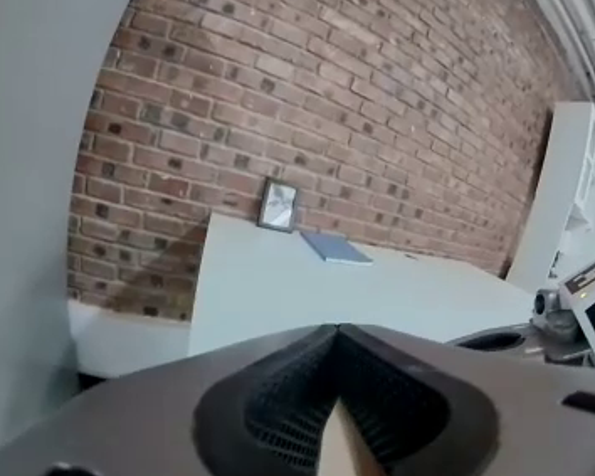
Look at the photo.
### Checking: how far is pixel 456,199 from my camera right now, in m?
1.01 m

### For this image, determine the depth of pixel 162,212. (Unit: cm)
70 cm

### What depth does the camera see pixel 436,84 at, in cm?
79 cm

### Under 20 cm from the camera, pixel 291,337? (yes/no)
yes

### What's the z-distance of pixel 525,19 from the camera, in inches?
30 in

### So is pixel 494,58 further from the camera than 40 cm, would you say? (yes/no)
yes

